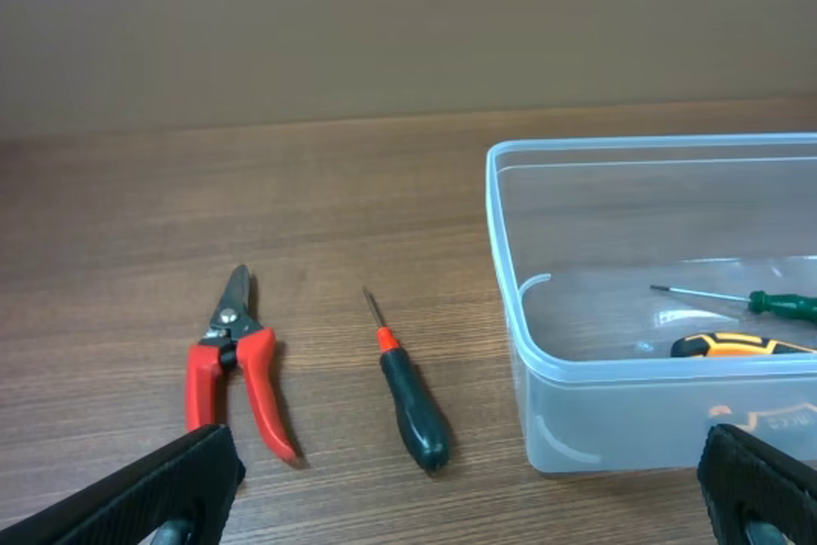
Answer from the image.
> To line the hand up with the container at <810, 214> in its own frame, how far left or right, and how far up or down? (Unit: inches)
In the gripper frame, pointing the fingers straight at the container at <810, 214> calls for a shift of 9.6 inches right and 1.7 inches down.
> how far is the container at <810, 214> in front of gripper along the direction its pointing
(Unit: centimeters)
Looks like 26.5 centimeters.
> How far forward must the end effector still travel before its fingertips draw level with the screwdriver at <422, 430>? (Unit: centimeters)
About 11.7 centimeters, forward only.
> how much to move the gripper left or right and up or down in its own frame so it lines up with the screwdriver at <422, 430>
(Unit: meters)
The gripper should go 0.025 meters left and 0.108 meters down.
